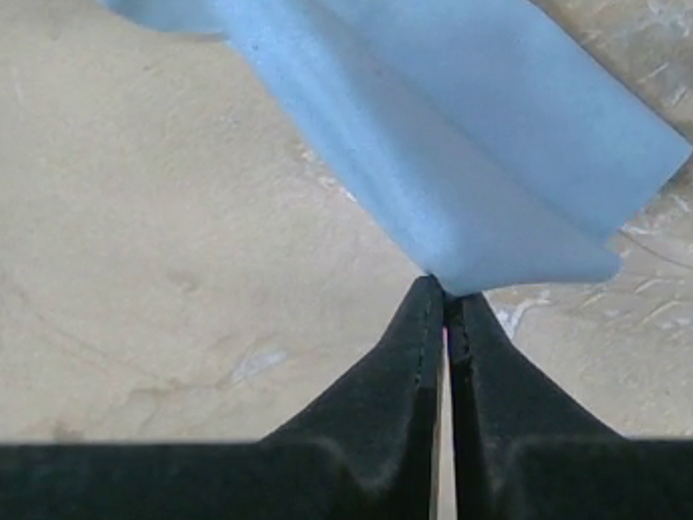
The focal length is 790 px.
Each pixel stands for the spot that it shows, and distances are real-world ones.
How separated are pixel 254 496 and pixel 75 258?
8.86 inches

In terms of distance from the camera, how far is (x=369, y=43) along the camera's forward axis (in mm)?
158

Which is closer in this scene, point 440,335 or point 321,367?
point 440,335

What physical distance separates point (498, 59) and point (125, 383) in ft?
0.55

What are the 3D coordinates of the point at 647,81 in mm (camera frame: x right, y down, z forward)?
(61, -37, 154)

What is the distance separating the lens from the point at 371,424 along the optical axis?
84 millimetres

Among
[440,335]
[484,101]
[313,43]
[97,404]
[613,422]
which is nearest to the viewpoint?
[440,335]

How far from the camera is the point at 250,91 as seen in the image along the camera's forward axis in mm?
194

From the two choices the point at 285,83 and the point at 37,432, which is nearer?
the point at 285,83

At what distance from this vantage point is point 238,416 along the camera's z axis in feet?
0.82

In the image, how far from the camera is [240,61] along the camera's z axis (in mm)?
191

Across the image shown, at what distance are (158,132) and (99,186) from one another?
0.03 m

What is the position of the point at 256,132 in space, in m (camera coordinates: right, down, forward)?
(-0.022, -0.032, 0.199)

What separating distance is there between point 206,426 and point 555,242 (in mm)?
150

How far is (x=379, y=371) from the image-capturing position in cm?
10.1

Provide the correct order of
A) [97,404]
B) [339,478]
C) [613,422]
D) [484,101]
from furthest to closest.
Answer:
1. [97,404]
2. [613,422]
3. [484,101]
4. [339,478]

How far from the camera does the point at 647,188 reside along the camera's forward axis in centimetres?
15.9

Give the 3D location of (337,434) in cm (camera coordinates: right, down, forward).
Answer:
(-0.1, 1.8, 8.2)

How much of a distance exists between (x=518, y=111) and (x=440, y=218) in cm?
3.5

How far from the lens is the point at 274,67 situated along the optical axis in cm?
13.9

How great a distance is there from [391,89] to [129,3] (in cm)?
5.4

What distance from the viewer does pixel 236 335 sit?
0.769 ft

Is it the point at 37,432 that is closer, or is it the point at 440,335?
the point at 440,335
